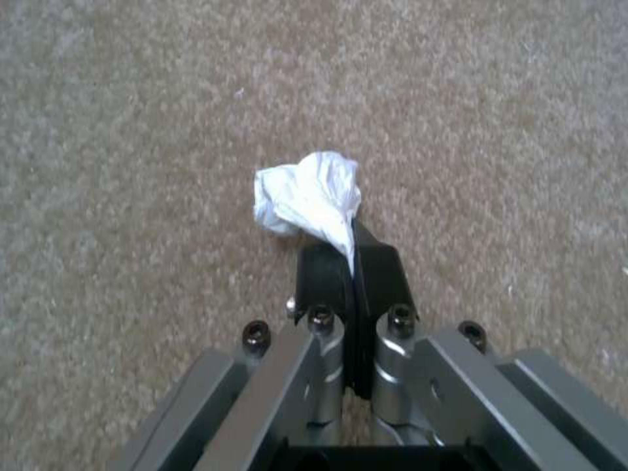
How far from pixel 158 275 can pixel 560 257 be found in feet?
0.549

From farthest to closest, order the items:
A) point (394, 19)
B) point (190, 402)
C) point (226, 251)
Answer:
1. point (394, 19)
2. point (226, 251)
3. point (190, 402)

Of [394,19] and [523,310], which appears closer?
[523,310]

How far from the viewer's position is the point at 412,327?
8.8cm

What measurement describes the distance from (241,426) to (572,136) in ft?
0.646

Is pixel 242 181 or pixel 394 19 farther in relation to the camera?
pixel 394 19

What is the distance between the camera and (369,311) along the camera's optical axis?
0.310ft

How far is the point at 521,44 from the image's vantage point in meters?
0.194

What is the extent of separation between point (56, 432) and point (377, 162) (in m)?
0.139

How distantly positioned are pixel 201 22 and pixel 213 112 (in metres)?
0.053

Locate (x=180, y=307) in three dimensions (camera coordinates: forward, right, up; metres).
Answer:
(0.115, -0.049, -0.020)

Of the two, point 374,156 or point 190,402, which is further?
point 374,156

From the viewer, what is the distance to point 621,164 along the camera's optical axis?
162 mm

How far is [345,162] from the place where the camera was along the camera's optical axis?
0.428 feet

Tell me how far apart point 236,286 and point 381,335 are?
0.191ft

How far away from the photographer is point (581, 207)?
149 millimetres

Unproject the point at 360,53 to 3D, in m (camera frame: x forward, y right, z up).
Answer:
(0.177, 0.026, 0.076)

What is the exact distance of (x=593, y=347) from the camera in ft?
0.403

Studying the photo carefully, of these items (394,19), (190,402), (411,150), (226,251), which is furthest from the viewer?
(394,19)

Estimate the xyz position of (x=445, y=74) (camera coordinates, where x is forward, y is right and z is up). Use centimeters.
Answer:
(17.7, 7.4, 6.8)

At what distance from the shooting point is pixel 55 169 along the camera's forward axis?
0.431 feet

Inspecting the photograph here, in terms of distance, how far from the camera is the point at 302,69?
16.8 centimetres

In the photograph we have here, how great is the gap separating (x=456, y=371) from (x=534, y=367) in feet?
0.070
